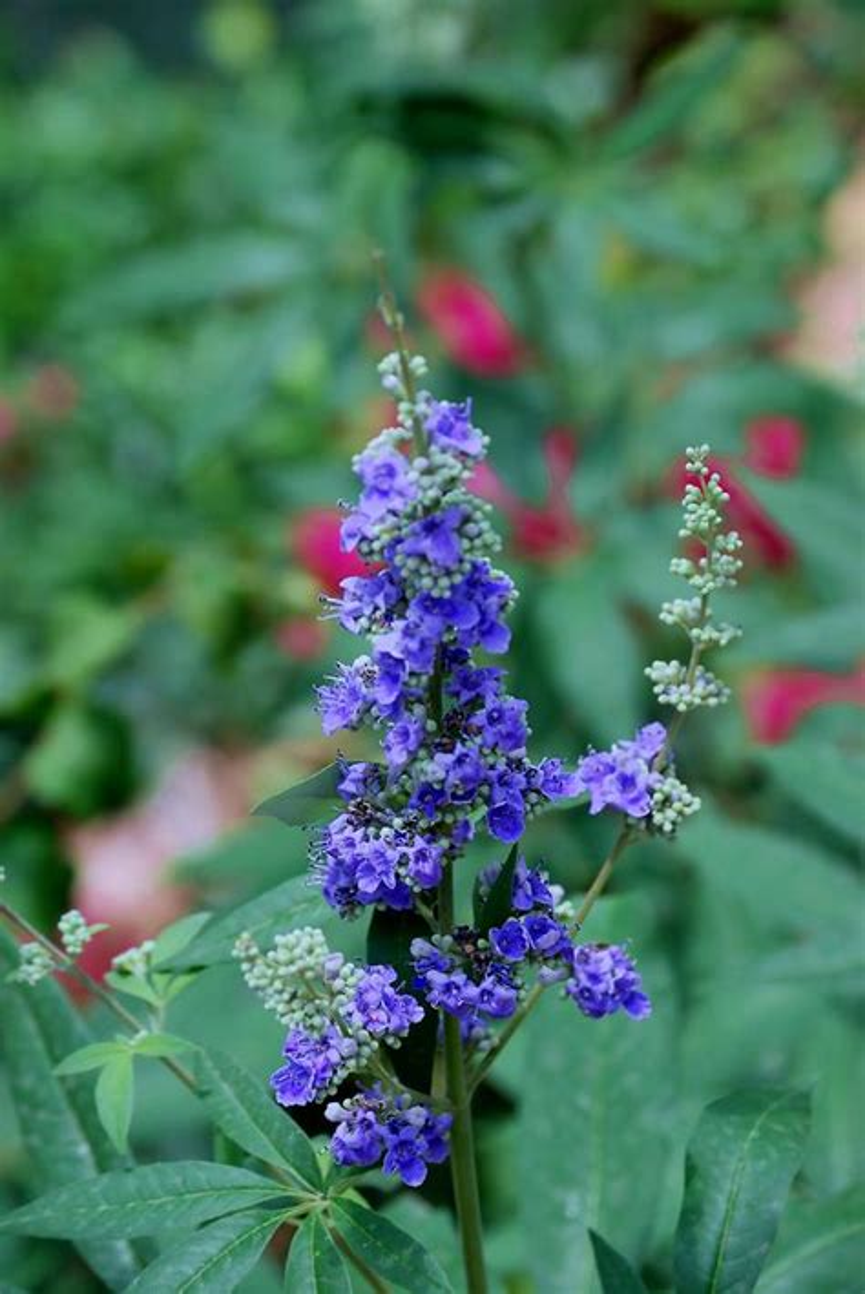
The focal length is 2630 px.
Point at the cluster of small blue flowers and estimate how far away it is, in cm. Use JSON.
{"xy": [424, 670], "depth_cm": 55.8}
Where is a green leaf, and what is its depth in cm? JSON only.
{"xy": [738, 1187], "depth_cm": 63.0}
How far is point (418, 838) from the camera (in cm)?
56.4
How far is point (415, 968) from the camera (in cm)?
57.9
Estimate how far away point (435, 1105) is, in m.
0.591
